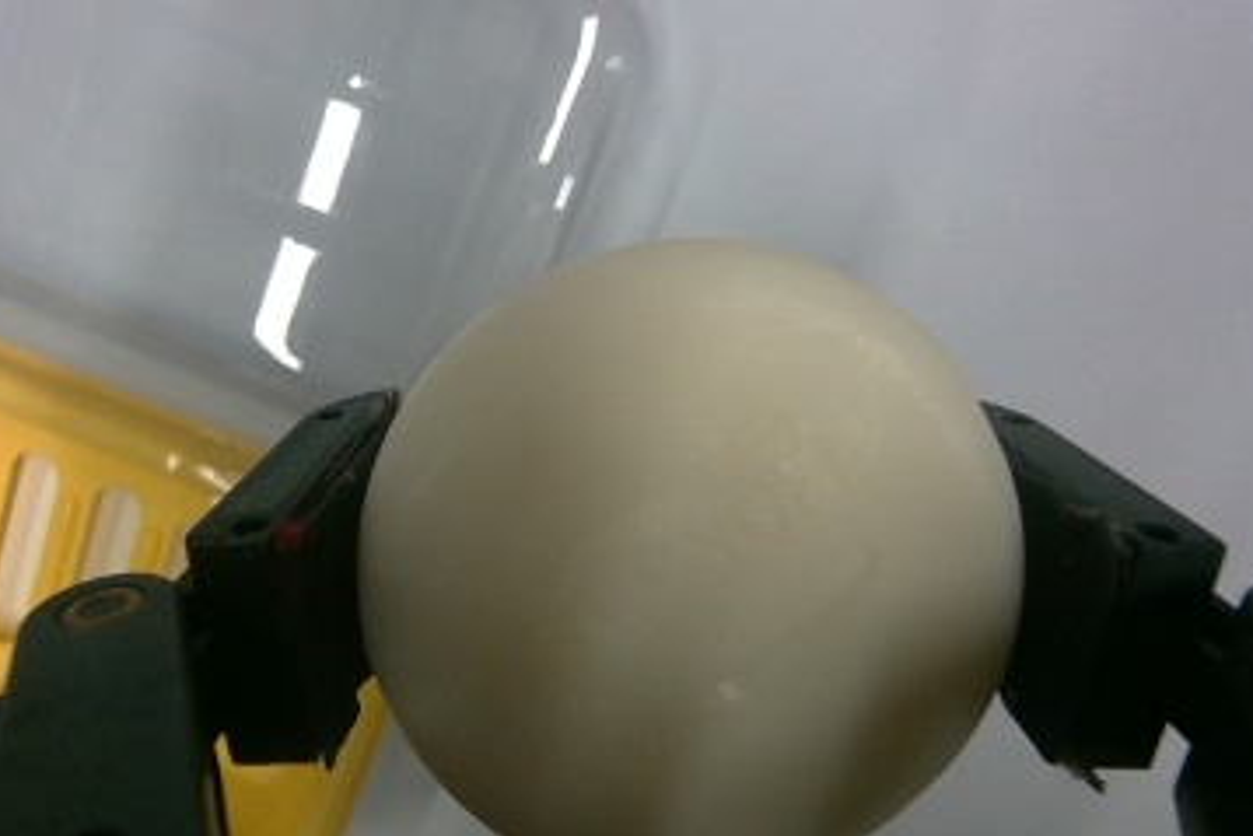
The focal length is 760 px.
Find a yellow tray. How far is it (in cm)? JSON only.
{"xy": [8, 505], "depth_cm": 15.0}
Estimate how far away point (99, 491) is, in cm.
14.9
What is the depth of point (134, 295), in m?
0.152
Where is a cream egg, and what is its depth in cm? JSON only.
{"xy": [691, 550], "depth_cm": 6.9}
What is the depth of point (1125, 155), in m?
0.138
